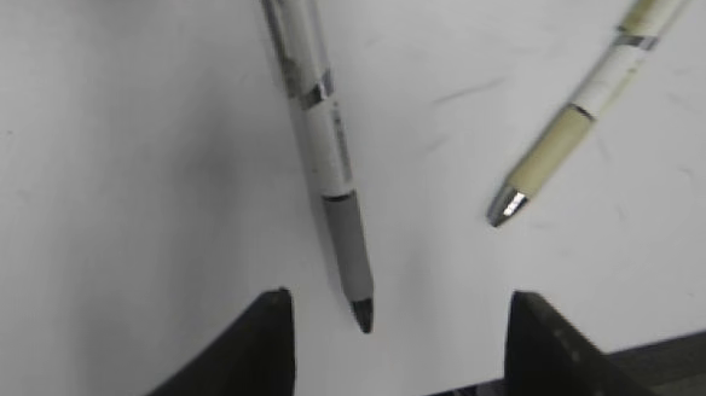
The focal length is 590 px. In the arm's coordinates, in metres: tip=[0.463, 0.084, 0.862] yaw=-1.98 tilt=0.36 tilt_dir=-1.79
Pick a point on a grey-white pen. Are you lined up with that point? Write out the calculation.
Grey-white pen: at (316, 124)
Spot straight below the gripper: (303, 199)
Error right in the picture: about 0.005 m
Error up in the picture: about 0.026 m
Picture right, in the arm's axes = (cos(yaw), sin(yaw)) = (cos(-1.98), sin(-1.98)) = (-0.398, -0.917)
Picture up, in the arm's axes = (-sin(yaw), cos(yaw)) = (0.917, -0.398)
Move = error right * picture right + error up * picture up = 0.005 * (-0.398, -0.917) + 0.026 * (0.917, -0.398) = (0.022, -0.015) m
New position = tip + move = (0.463, 0.084) + (0.022, -0.015) = (0.485, 0.069) m
Distance to move = sqrt(0.022^2 + (-0.015)^2) = 0.027 m
Lined up (within 0.02 m)? 0.027 >= 0.02, so no
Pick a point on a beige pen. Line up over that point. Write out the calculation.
Beige pen: at (599, 82)
Spot straight below the gripper: (303, 199)
Error right in the picture: about 0.118 m
Error up in the picture: about 0.034 m
Picture right, in the arm's axes = (cos(yaw), sin(yaw)) = (cos(-1.98), sin(-1.98)) = (-0.398, -0.917)
Picture up, in the arm's axes = (-sin(yaw), cos(yaw)) = (0.917, -0.398)
Move = error right * picture right + error up * picture up = 0.118 * (-0.398, -0.917) + 0.034 * (0.917, -0.398) = (-0.016, -0.122) m
New position = tip + move = (0.463, 0.084) + (-0.016, -0.122) = (0.447, -0.038) m
Distance to move = sqrt((-0.016)^2 + (-0.122)^2) = 0.123 m
Lined up to begin with (within 0.02 m)? 0.123 >= 0.02, so no
